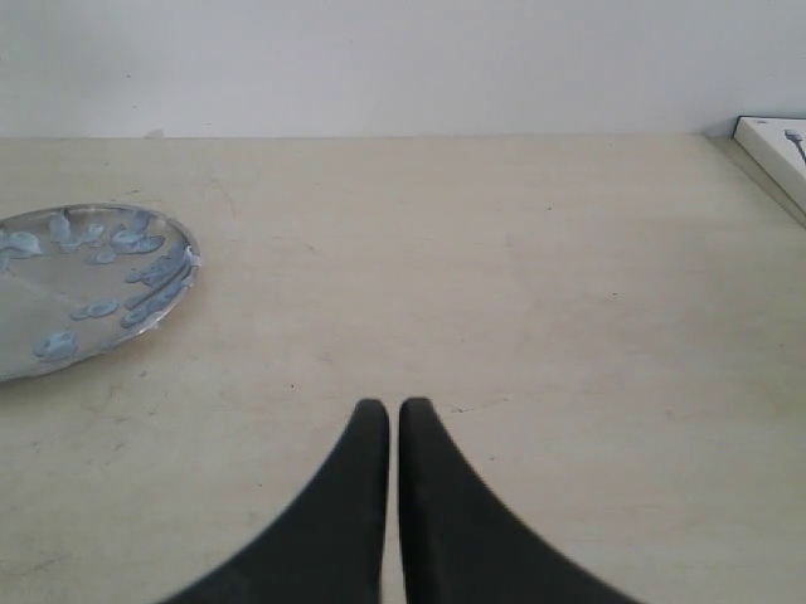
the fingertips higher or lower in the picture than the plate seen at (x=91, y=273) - lower
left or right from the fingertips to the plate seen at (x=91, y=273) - left
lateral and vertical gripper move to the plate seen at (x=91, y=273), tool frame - 221 millimeters left; 86 millimeters down
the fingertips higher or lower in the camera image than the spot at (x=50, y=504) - higher
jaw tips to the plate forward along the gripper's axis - 328 millimeters
